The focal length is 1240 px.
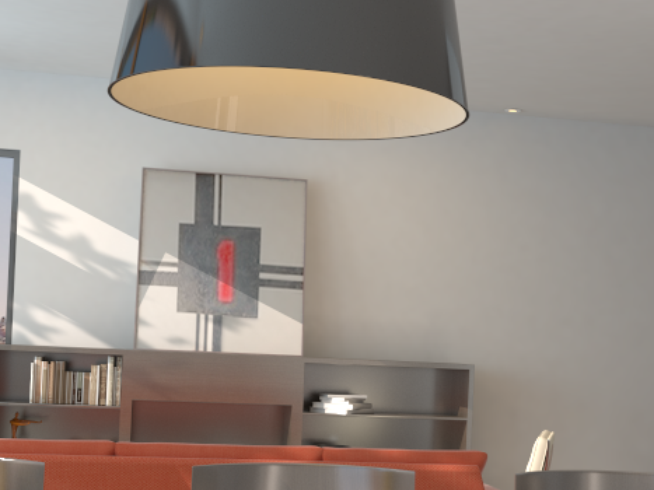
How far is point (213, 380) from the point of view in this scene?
871 cm

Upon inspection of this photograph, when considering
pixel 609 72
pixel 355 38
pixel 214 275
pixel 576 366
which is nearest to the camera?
pixel 355 38

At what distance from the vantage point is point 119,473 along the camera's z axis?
450cm

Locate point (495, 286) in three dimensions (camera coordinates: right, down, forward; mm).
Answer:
(1324, 323, 9725)

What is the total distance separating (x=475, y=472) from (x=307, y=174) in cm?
517

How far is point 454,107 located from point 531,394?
25.8ft

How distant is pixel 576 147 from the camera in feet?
32.5

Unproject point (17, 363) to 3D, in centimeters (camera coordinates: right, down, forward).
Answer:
(-220, 85, 906)

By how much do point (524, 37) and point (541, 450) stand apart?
8.72 ft

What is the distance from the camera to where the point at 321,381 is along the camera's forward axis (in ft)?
30.6

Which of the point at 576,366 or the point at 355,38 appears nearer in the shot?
the point at 355,38

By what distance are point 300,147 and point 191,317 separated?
157 cm

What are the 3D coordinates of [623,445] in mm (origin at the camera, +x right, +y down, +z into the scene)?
(2389, 1613, 9763)

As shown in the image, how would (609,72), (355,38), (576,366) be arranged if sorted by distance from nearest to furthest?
(355,38) < (609,72) < (576,366)

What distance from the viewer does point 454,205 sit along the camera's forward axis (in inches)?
383

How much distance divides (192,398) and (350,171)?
7.22ft

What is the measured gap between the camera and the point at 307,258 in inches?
376

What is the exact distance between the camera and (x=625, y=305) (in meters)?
9.86

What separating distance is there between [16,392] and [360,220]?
2.83 m

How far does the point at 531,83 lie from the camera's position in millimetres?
8702

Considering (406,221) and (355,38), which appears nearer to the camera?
(355,38)

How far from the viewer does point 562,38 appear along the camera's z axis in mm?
7459
